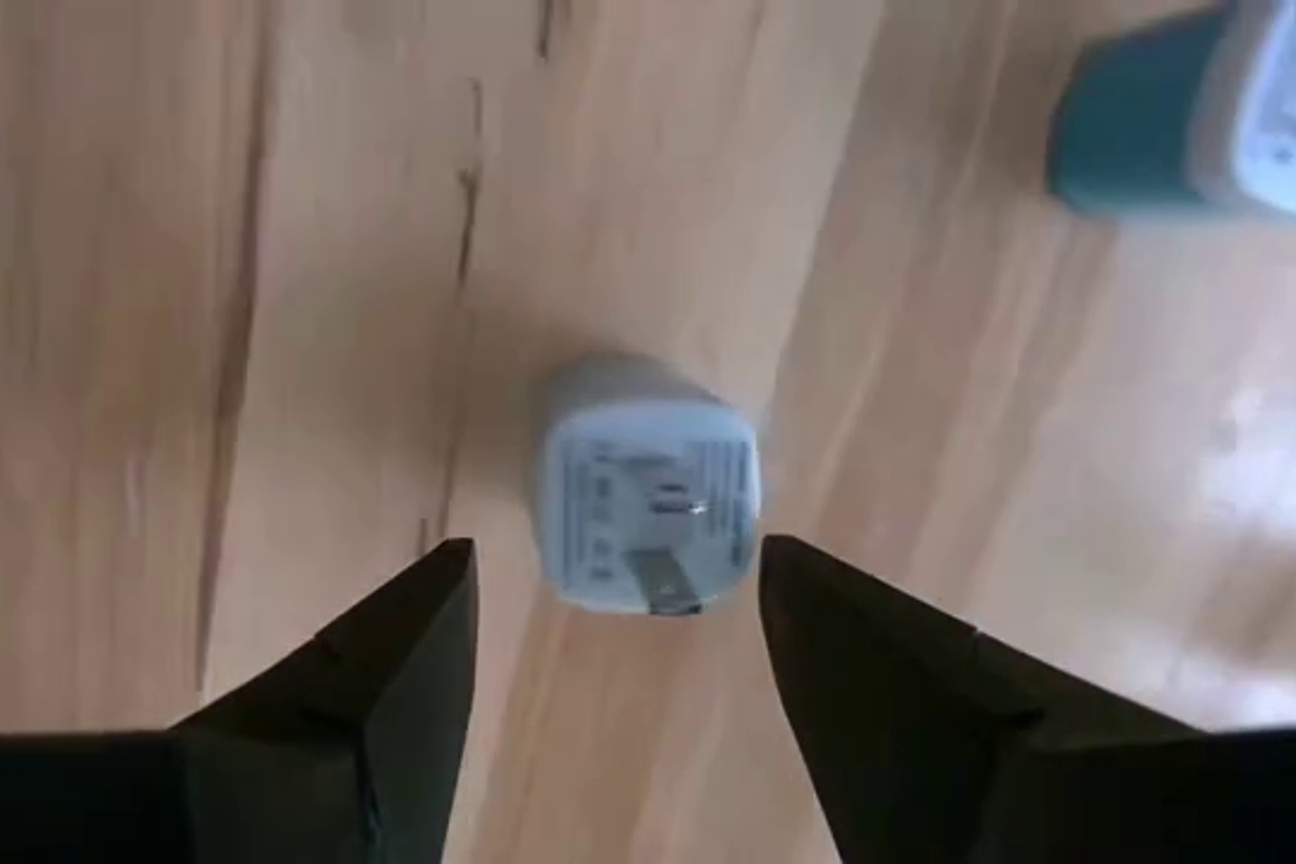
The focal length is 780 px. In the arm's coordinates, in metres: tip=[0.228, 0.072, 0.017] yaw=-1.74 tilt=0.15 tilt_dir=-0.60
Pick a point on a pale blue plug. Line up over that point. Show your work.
Pale blue plug: at (651, 488)
Spot straight below the gripper: (640, 567)
Gap right in the image ≈ 0.001 m
Gap up in the image ≈ 0.011 m
Image right, in the arm's axes = (cos(yaw), sin(yaw)) = (cos(-1.74), sin(-1.74)) = (-0.168, -0.986)
Image up, in the arm's axes = (-sin(yaw), cos(yaw)) = (0.986, -0.168)
Move = gap right × image right + gap up × image up = 0.001 × (-0.168, -0.986) + 0.011 × (0.986, -0.168) = (0.011, -0.003) m
New position = tip + move = (0.228, 0.072) + (0.011, -0.003) = (0.239, 0.069) m
Length of the move = √(0.011² + (-0.003)²) = 0.011 m
Lined up before moving (within 0.02 m)? 0.011 < 0.02, so yes
